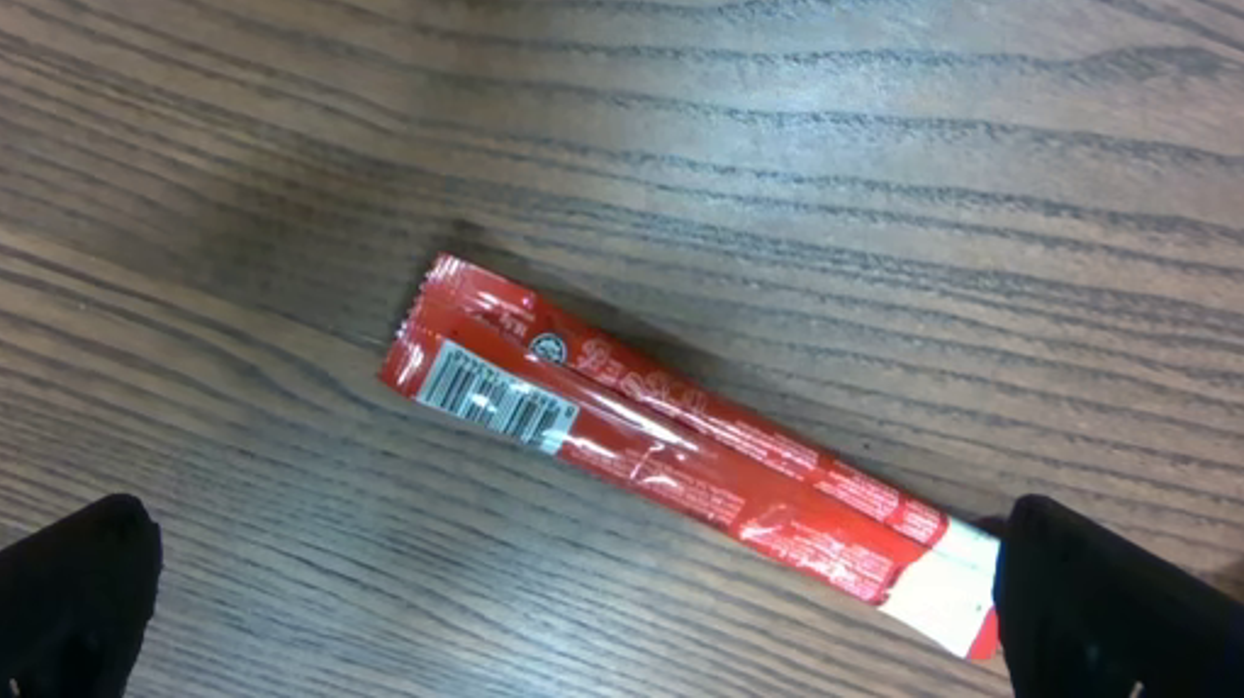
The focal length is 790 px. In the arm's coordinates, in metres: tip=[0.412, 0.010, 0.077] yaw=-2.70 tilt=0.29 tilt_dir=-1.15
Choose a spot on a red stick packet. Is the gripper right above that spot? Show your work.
Red stick packet: at (456, 366)
Spot straight below the gripper: (558, 364)
Error right in the picture ≈ -0.021 m
Error up in the picture ≈ -0.001 m
Picture right, in the arm's axes = (cos(yaw), sin(yaw)) = (cos(-2.70), sin(-2.70)) = (-0.904, -0.427)
Picture up, in the arm's axes = (-sin(yaw), cos(yaw)) = (0.427, -0.904)
Move = error right × picture right + error up × picture up = -0.021 × (-0.904, -0.427) + (-0.001) × (0.427, -0.904) = (0.019, 0.010) m
Goal = tip + move = (0.412, 0.010) + (0.019, 0.010) = (0.431, 0.020) m
Distance to move = √(0.019² + 0.010²) = 0.021 m
Lined up (within 0.02 m)? 0.021 ≥ 0.02, so no
